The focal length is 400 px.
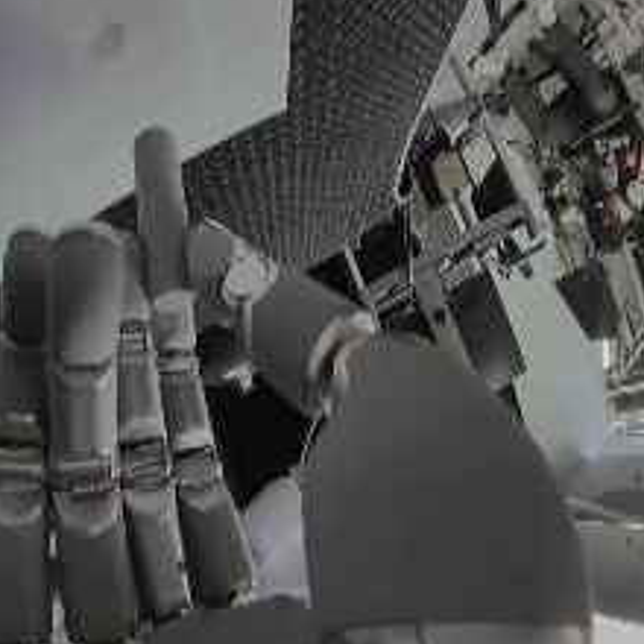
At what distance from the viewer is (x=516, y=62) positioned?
2123 mm

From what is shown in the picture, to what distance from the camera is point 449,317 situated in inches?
47.91

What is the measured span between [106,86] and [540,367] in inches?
137.26

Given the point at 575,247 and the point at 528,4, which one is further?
the point at 575,247

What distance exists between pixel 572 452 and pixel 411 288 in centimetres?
286.0

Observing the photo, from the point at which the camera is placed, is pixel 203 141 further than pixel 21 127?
Yes

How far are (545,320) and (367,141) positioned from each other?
3150 millimetres

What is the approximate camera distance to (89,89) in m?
0.13

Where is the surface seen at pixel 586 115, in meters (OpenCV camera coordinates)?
(1.563, -0.983, 1.955)

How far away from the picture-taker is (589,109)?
192.3 centimetres

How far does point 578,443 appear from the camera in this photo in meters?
3.05

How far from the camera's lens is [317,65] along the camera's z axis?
8.70 inches

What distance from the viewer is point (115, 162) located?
185 mm

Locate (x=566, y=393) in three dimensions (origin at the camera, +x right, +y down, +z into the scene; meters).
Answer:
(2.089, 0.435, 3.004)

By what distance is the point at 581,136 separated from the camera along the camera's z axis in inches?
79.24

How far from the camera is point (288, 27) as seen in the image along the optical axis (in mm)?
177

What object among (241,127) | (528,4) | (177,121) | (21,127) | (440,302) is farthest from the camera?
(528,4)

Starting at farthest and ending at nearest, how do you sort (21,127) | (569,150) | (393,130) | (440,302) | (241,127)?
(569,150), (440,302), (393,130), (241,127), (21,127)

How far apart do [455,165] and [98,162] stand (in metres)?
1.40

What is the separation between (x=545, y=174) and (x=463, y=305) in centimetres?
189.5

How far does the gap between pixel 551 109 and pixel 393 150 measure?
227.5 centimetres

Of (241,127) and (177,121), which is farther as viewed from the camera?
(241,127)

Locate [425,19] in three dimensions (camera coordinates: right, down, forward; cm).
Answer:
(7.0, -15.7, 22.7)
